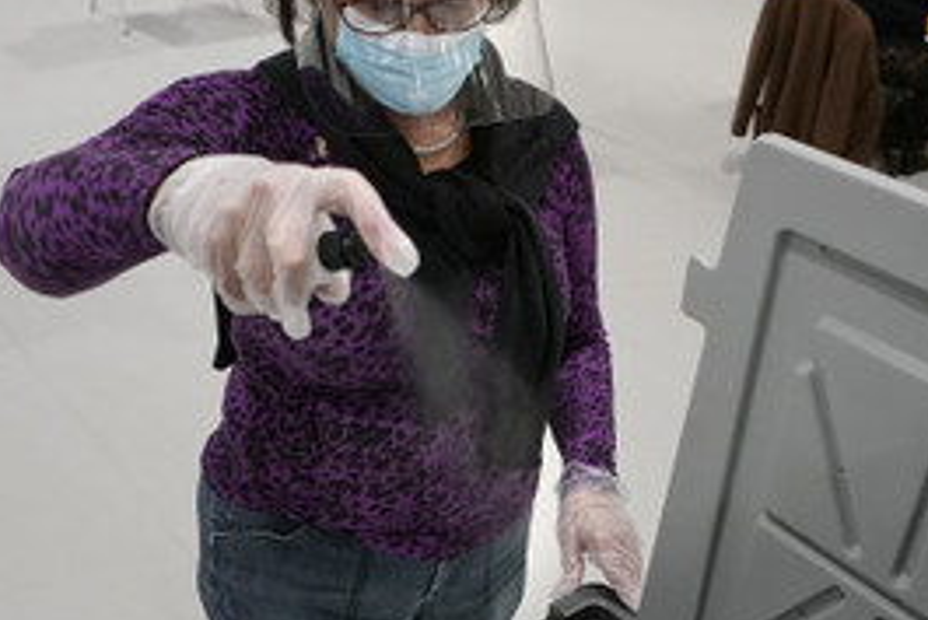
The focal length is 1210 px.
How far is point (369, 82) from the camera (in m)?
1.298
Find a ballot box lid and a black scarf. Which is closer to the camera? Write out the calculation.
Ballot box lid: at (908, 460), depth ~ 88.5 cm
Black scarf: at (456, 253), depth ~ 124.8 cm
Compare the depths: 88.5 < 124.8
Closer: ballot box lid
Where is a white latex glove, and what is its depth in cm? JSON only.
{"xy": [271, 232], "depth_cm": 92.8}
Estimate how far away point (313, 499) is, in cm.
131.1
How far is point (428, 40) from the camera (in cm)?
128.1
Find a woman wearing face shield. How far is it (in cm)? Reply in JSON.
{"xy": [390, 338], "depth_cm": 123.4}
